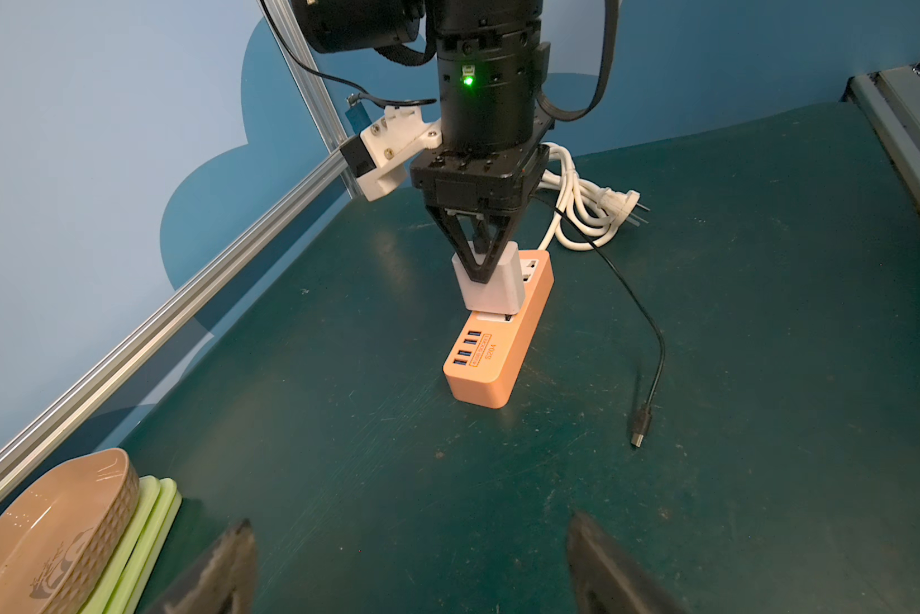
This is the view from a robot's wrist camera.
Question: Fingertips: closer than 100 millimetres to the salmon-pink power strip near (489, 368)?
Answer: no

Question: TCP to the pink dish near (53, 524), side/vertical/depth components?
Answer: 309 millimetres to the left / 216 millimetres down / 148 millimetres forward

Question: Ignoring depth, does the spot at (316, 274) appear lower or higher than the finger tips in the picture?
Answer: higher

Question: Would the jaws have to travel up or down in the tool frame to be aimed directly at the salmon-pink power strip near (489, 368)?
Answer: down

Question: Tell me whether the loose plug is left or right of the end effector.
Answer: right

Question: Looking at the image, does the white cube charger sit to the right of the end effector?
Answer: yes

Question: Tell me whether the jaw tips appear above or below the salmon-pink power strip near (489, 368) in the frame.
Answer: below

